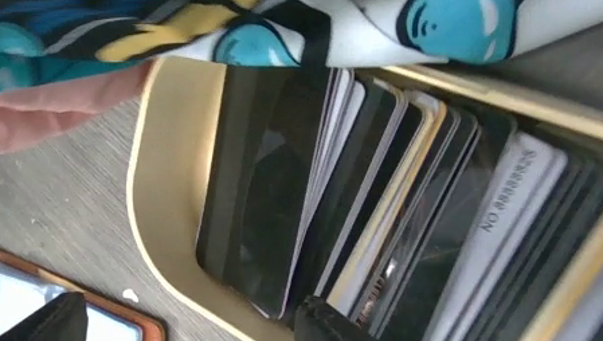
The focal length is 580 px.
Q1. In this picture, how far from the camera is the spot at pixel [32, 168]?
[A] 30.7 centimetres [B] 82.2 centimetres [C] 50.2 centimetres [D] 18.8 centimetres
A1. [A] 30.7 centimetres

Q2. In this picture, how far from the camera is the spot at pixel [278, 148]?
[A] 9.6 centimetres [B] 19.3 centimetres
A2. [B] 19.3 centimetres

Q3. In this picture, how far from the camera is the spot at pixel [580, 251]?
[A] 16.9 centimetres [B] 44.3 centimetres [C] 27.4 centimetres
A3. [A] 16.9 centimetres

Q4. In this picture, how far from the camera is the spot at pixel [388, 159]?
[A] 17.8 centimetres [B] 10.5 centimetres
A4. [A] 17.8 centimetres

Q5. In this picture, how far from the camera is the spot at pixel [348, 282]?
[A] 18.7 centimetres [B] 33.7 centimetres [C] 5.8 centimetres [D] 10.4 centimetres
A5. [A] 18.7 centimetres

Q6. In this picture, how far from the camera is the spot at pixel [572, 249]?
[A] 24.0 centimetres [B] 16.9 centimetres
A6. [B] 16.9 centimetres

